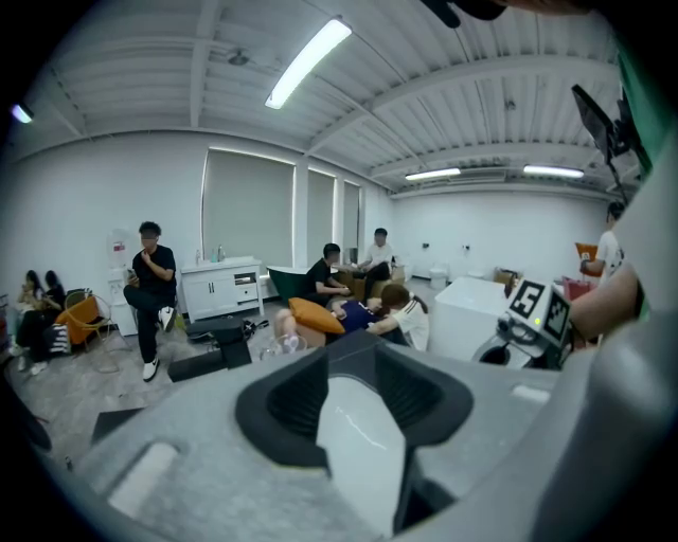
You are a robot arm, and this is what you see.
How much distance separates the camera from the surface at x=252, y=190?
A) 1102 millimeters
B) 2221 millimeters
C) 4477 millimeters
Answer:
B
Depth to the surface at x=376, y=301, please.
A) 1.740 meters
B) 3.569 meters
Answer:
A
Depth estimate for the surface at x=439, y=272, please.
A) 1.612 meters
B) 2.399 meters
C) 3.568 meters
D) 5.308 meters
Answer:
C
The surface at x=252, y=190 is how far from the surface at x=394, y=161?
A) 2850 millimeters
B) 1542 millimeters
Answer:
A
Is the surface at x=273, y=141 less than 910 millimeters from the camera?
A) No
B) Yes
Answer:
A
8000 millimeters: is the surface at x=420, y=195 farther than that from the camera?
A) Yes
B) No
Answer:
B
